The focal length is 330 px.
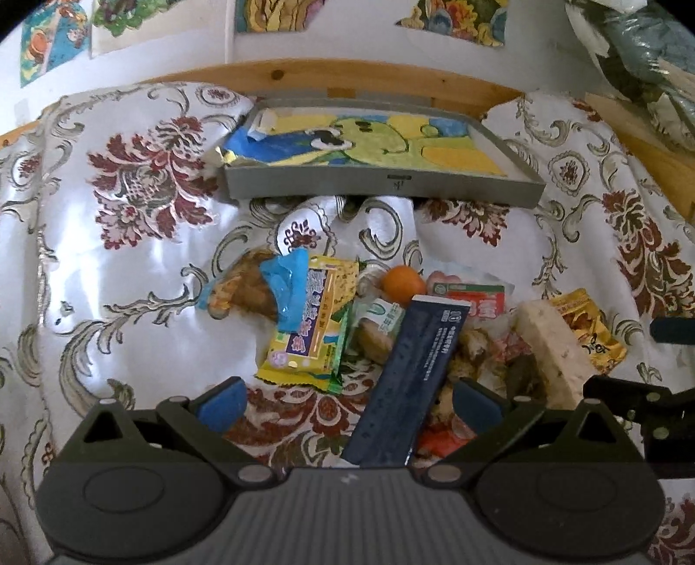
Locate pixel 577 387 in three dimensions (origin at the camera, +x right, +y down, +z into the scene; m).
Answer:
(0.151, 0.057, 0.169)

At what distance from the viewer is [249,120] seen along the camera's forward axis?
373 millimetres

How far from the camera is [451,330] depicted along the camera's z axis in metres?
0.207

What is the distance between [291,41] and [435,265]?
49.8cm

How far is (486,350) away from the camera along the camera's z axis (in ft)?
0.698

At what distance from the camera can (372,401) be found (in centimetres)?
18.1

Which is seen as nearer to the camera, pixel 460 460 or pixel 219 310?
pixel 460 460

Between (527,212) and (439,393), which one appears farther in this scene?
(527,212)

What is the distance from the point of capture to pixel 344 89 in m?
0.459

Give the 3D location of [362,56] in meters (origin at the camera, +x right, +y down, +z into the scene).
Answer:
(0.022, -0.458, 0.473)

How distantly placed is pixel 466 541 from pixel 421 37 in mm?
697

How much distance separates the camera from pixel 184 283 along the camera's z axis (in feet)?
0.814

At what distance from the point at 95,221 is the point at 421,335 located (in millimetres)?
293

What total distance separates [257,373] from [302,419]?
0.047m

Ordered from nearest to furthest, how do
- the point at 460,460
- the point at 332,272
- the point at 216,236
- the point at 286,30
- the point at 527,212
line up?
the point at 460,460, the point at 332,272, the point at 216,236, the point at 527,212, the point at 286,30

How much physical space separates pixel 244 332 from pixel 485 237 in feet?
0.808

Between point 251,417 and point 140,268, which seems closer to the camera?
point 251,417

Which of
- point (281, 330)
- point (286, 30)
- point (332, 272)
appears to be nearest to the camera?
point (281, 330)

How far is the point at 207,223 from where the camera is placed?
29.5 cm

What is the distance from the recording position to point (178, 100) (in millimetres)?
314

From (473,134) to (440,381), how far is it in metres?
0.455

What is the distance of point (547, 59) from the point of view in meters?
0.472

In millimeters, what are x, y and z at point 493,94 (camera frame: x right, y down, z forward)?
(273, -394, 476)
